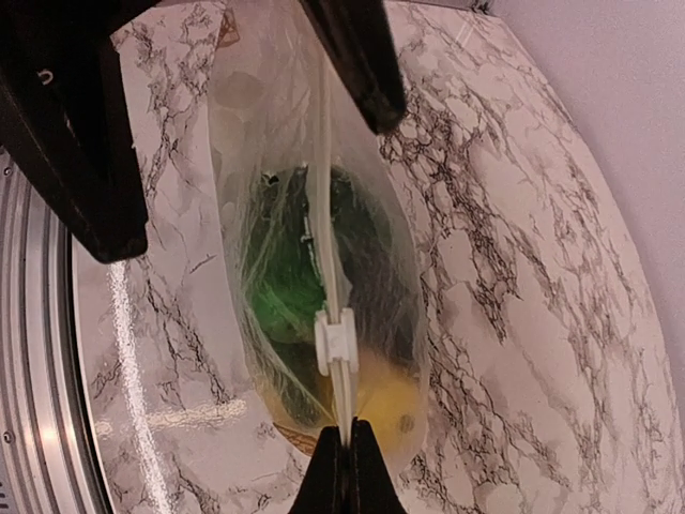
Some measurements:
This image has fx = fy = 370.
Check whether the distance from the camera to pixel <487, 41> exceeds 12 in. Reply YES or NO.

YES

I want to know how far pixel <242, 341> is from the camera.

approx. 0.289 m

